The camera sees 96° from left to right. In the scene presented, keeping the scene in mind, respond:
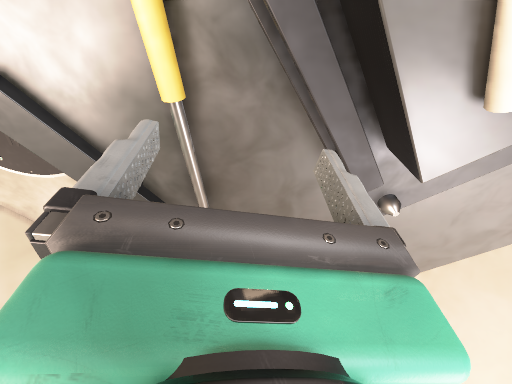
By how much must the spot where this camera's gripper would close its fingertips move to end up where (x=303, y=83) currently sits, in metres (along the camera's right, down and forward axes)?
(0.054, -0.073, 0.059)

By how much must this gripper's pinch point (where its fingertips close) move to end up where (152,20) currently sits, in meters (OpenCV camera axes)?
(-0.080, -0.117, 0.037)

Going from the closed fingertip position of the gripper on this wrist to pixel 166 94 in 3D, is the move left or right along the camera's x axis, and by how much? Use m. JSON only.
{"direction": "left", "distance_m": 0.084}

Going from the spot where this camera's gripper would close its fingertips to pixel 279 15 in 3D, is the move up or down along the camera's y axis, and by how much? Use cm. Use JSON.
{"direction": "up", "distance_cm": 9.6}

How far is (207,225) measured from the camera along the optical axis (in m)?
0.073

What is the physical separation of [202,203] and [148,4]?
236 mm

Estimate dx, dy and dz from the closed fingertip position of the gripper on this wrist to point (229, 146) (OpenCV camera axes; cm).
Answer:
(-2.7, -3.1, 14.9)

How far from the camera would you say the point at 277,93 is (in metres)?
0.269

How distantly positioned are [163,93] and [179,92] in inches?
0.63

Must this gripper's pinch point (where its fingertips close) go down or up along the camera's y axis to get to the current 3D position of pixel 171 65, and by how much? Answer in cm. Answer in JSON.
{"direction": "up", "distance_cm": 9.3}

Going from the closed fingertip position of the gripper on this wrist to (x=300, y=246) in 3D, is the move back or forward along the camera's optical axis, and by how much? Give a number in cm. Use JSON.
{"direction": "back", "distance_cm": 8.8}

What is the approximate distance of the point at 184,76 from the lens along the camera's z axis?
25.3cm

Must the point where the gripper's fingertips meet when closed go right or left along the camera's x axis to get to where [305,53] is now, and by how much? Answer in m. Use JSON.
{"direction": "right", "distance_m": 0.048}

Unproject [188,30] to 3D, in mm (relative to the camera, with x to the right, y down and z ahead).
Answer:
(-66, -158, 227)

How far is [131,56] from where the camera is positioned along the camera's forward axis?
0.239 meters

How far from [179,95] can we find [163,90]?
1.6 centimetres

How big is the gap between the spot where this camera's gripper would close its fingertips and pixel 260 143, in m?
0.153

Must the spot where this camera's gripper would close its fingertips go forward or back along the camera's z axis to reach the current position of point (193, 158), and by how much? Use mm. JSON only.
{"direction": "forward", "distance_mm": 140}

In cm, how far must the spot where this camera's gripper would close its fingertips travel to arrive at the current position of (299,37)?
9.7

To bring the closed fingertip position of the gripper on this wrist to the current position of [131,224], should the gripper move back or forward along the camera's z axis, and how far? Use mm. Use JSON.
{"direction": "back", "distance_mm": 94}
